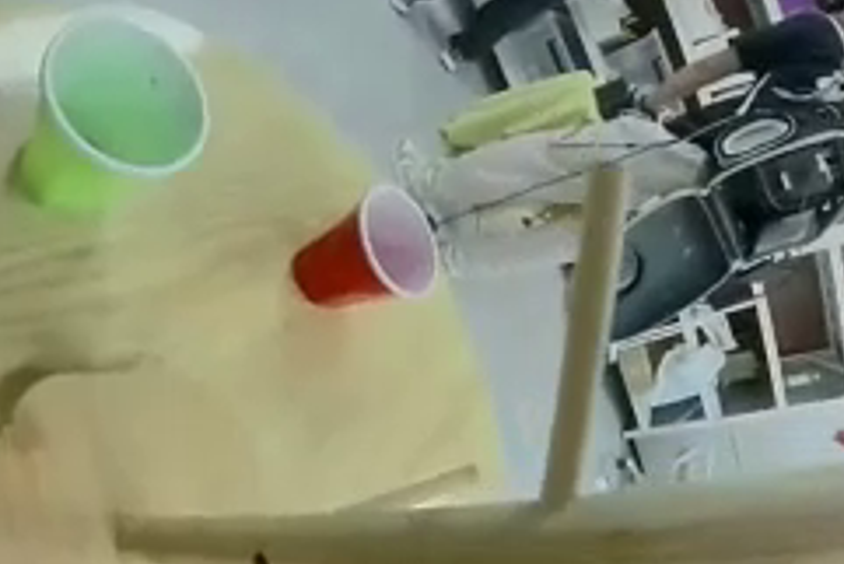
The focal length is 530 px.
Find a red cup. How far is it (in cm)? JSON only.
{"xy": [400, 239], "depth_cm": 35.5}
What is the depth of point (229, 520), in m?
0.177
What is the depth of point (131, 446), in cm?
23.5
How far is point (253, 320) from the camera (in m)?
0.318
